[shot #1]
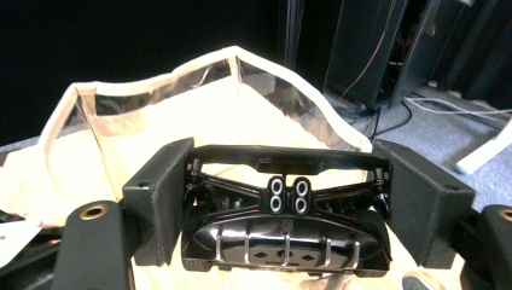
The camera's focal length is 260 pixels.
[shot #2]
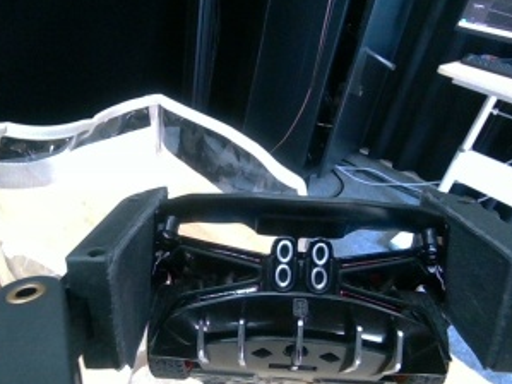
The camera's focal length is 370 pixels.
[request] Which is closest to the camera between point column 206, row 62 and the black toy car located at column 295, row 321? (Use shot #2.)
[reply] It looks like the black toy car located at column 295, row 321 is nearer.
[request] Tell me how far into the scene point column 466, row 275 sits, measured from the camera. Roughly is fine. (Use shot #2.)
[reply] About 8 cm from the camera.
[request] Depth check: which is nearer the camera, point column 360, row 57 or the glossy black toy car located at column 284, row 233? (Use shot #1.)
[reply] the glossy black toy car located at column 284, row 233
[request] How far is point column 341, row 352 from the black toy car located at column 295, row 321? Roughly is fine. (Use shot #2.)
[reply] Roughly 1 cm.
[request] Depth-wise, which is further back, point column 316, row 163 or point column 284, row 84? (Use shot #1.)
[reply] It's point column 284, row 84.
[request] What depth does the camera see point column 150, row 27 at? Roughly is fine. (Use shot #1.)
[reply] The depth is 113 cm.
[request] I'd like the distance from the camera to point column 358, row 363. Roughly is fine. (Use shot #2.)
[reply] Estimated at 8 cm.
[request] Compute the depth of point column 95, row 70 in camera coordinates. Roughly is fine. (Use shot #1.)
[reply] 111 cm, roughly.
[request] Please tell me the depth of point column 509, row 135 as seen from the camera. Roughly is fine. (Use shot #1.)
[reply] The camera is 132 cm from point column 509, row 135.
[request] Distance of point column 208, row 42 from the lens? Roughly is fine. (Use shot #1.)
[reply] Somewhere near 131 cm.
